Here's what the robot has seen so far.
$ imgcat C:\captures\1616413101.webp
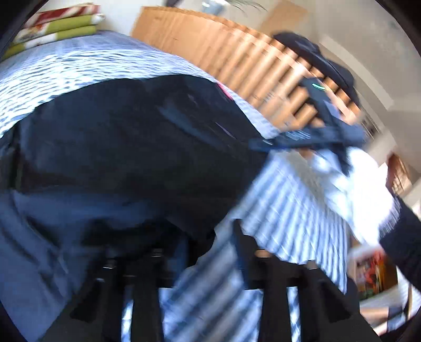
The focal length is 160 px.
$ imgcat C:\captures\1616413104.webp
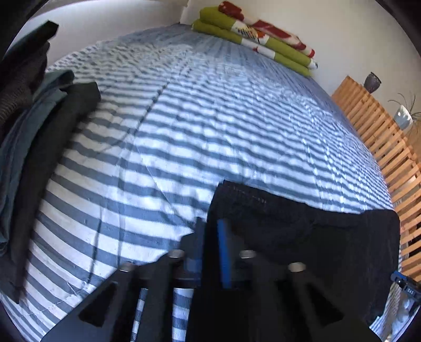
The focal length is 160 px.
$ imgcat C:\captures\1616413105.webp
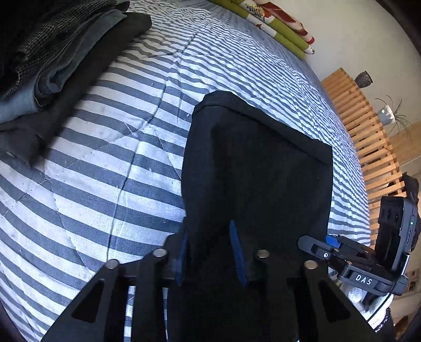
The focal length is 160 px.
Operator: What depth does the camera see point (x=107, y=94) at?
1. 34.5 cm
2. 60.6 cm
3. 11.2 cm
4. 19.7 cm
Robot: 3
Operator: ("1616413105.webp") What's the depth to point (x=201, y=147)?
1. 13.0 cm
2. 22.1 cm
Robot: 1
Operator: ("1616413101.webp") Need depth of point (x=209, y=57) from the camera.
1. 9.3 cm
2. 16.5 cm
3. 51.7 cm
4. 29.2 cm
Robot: 3
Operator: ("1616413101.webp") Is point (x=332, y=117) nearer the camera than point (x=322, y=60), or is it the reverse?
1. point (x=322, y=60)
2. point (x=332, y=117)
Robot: 2
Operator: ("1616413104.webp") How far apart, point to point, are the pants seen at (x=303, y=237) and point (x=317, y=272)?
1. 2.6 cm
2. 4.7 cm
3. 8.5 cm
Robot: 2
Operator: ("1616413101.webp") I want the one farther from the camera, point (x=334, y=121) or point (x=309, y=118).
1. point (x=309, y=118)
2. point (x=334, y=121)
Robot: 1
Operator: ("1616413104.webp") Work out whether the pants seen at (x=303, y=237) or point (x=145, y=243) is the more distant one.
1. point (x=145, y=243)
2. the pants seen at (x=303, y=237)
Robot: 2
